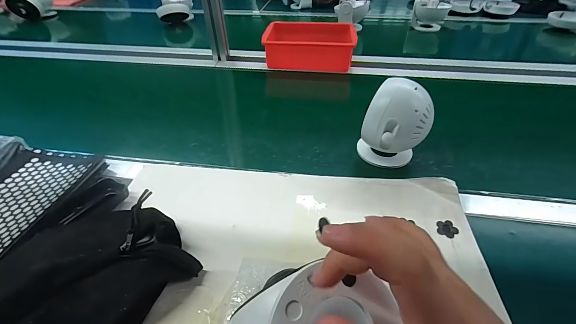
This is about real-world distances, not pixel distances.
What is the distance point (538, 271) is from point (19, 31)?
1946mm

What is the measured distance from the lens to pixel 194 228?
0.377m

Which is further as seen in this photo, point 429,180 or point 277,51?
point 277,51

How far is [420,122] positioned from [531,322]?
0.259 m

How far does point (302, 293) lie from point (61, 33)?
1.532 m

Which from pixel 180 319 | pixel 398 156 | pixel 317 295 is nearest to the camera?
pixel 317 295

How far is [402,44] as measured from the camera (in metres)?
1.059

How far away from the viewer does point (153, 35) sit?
5.272ft

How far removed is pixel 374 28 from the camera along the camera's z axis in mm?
1030

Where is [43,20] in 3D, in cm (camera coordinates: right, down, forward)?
(-94.0, -54.1, 109.8)

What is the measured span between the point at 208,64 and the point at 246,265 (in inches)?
25.03

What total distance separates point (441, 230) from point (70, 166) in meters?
0.552

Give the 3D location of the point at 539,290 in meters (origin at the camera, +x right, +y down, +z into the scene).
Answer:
(0.279, 0.143, 0.318)

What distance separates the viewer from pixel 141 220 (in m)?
0.328

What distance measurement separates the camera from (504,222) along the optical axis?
0.388 meters

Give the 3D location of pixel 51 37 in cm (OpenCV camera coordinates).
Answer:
(-93.6, -49.2, 113.0)

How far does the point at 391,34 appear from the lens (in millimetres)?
1044

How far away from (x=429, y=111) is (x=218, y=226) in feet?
1.118

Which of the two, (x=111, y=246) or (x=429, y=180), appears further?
(x=429, y=180)

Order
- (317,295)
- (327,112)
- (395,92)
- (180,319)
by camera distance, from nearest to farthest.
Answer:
(317,295) < (180,319) < (395,92) < (327,112)

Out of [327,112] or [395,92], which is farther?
[327,112]

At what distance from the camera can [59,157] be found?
474mm

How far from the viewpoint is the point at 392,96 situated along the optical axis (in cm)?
40.6
